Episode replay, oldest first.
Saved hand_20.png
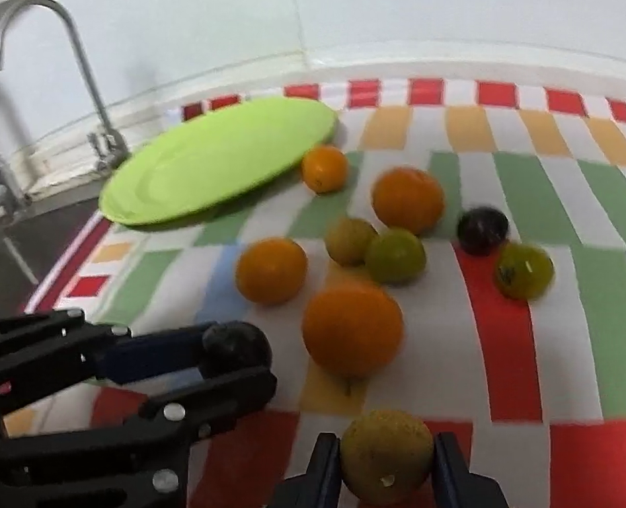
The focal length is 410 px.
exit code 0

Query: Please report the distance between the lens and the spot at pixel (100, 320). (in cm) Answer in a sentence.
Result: The range from the camera to the spot at pixel (100, 320) is 23.4 centimetres.
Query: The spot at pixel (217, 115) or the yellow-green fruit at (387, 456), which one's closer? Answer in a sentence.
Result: Between the spot at pixel (217, 115) and the yellow-green fruit at (387, 456), the nearer to the camera turns out to be the yellow-green fruit at (387, 456).
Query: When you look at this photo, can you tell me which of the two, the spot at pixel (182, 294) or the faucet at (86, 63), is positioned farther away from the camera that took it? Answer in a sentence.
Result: Of the spot at pixel (182, 294) and the faucet at (86, 63), the more remote from the camera is the faucet at (86, 63).
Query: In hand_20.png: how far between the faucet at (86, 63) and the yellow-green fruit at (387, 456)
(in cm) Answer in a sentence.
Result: The distance from the faucet at (86, 63) to the yellow-green fruit at (387, 456) is 47.9 centimetres.
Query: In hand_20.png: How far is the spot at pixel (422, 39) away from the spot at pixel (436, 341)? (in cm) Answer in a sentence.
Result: In the real scene, the spot at pixel (422, 39) and the spot at pixel (436, 341) are separated by 35.4 centimetres, point to point.
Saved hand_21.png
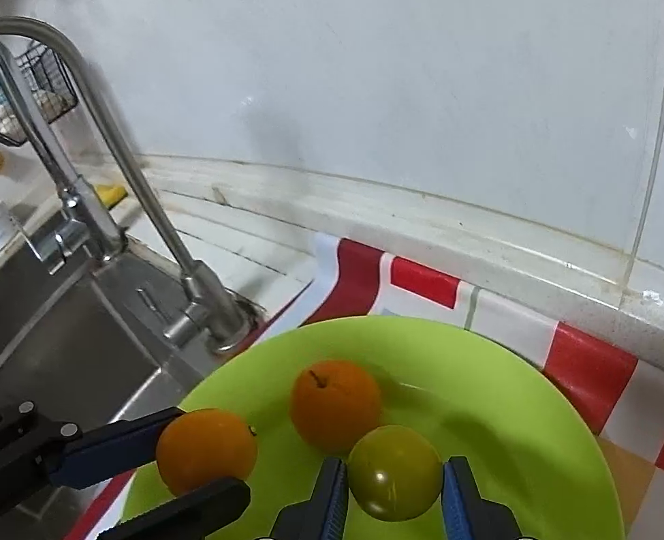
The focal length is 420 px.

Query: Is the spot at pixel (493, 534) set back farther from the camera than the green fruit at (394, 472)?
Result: no
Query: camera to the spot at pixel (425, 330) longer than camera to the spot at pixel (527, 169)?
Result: yes
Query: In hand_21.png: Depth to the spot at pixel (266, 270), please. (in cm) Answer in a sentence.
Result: The estimated depth of the spot at pixel (266, 270) from the camera is 30.5 centimetres.
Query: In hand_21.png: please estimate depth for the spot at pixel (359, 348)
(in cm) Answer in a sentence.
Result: The spot at pixel (359, 348) is at a depth of 20.2 centimetres.
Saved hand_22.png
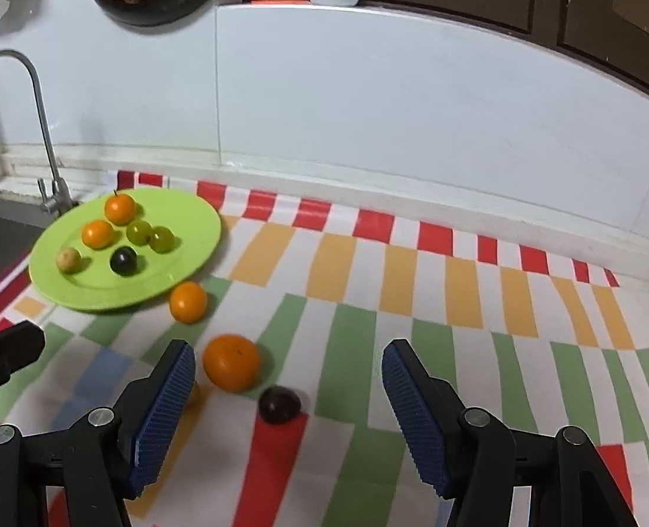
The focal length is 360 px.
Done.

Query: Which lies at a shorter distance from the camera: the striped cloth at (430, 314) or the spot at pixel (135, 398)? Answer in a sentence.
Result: Of the two, the striped cloth at (430, 314) and the spot at pixel (135, 398), the one nearest the camera is the spot at pixel (135, 398).
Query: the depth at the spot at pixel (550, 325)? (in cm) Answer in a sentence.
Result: From where the picture was taken, the spot at pixel (550, 325) is about 31.6 centimetres away.
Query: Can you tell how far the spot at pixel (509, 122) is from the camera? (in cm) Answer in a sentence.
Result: The spot at pixel (509, 122) is at a depth of 34.4 centimetres.
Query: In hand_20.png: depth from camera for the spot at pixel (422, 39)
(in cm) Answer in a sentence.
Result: The camera depth at the spot at pixel (422, 39) is 38.6 centimetres.
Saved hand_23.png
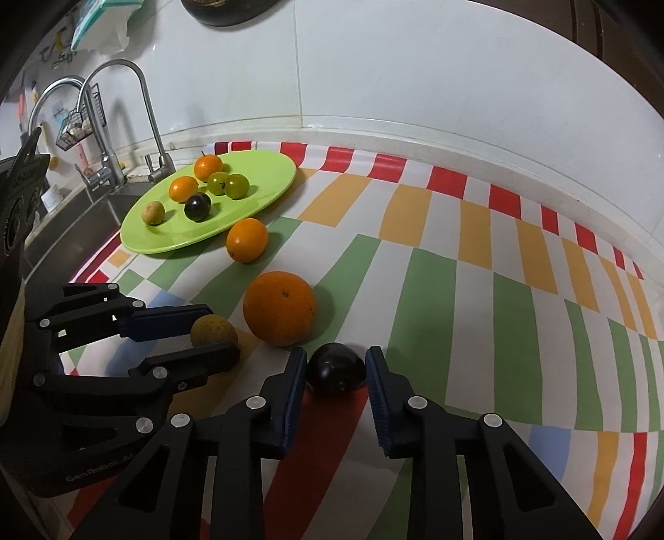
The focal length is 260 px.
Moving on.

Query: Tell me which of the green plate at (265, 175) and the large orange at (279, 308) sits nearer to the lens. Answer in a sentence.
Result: Out of the green plate at (265, 175) and the large orange at (279, 308), closest to the camera is the large orange.
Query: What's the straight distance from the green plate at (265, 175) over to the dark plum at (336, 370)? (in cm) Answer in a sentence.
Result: The 3D distance between the green plate at (265, 175) and the dark plum at (336, 370) comes to 24.8 centimetres.
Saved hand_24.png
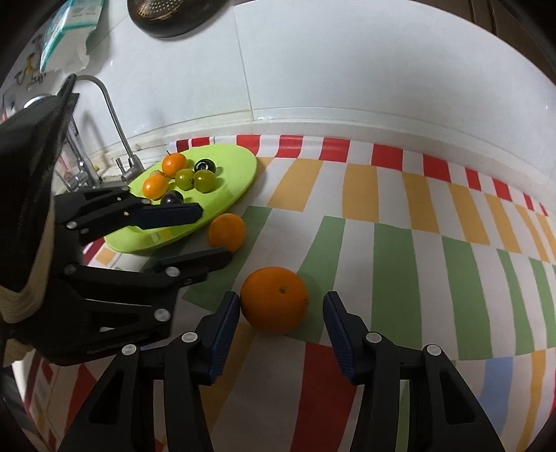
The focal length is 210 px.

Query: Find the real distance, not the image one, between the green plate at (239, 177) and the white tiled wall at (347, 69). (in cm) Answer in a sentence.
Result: The 3D distance between the green plate at (239, 177) and the white tiled wall at (347, 69) comes to 20.2 centimetres.
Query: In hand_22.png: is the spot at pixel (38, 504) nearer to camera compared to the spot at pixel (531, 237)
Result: yes
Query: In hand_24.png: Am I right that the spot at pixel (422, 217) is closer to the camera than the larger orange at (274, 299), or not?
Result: no
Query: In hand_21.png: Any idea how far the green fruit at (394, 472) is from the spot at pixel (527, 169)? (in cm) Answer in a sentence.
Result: The vector from the green fruit at (394, 472) to the spot at pixel (527, 169) has a length of 13.2 centimetres.
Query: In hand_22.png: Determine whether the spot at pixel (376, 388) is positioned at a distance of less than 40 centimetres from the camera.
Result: yes
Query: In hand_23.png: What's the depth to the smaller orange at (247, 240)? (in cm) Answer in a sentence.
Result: The distance between the lens and the smaller orange at (247, 240) is 17.3 centimetres.
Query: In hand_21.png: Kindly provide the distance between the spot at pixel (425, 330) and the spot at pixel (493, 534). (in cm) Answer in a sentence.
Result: The segment joining the spot at pixel (425, 330) and the spot at pixel (493, 534) has a length of 12.7 centimetres.
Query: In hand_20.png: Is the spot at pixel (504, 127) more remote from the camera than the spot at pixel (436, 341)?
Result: yes
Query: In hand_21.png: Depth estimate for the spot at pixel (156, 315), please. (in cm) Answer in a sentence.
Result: The distance from the camera to the spot at pixel (156, 315) comes out to 33.6 centimetres.
